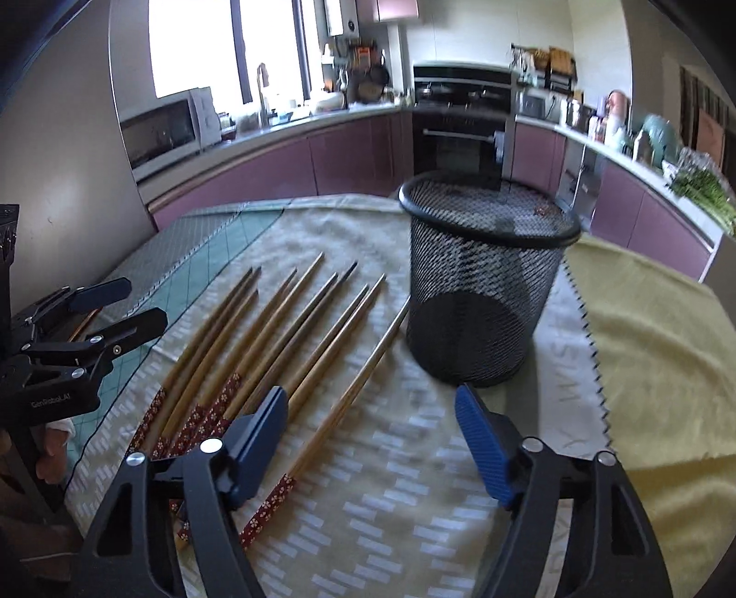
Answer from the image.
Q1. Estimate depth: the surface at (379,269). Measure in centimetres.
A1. 24.0

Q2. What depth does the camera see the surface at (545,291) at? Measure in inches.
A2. 4.5

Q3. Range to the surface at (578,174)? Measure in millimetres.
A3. 1182

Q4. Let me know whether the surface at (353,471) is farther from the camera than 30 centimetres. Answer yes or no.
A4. no

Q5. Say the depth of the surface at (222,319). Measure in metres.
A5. 0.211

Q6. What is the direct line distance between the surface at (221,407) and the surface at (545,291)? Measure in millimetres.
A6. 189

